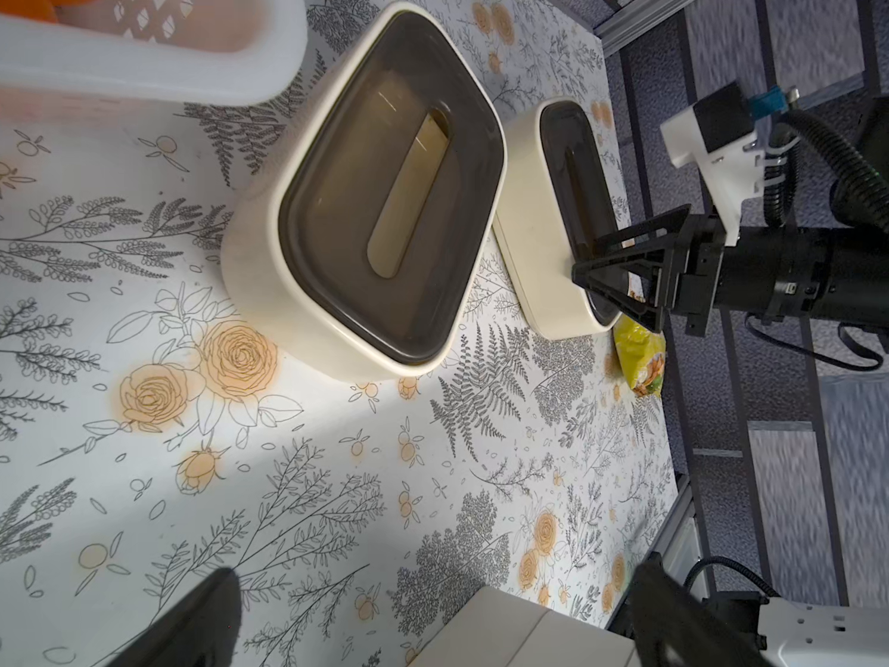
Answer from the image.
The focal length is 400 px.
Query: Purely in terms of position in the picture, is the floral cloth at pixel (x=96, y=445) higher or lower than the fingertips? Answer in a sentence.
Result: The floral cloth at pixel (x=96, y=445) is higher in the picture.
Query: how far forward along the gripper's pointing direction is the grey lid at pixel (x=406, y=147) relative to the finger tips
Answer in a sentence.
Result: Looking down the gripper's axis, the fingertips are behind the grey lid at pixel (x=406, y=147) by 185 millimetres.
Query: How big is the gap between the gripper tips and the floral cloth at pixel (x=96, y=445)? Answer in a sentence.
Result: The floral cloth lies roughly 159 millimetres from the fingertips.
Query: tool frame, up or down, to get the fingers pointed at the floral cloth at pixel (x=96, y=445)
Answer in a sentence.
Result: In the tool frame, the vertical direction toward the floral cloth at pixel (x=96, y=445) is down.
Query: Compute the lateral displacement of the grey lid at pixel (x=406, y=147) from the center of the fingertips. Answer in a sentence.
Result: Compared with the fingertips, the grey lid at pixel (x=406, y=147) sits off to the side by 13 millimetres to the left.
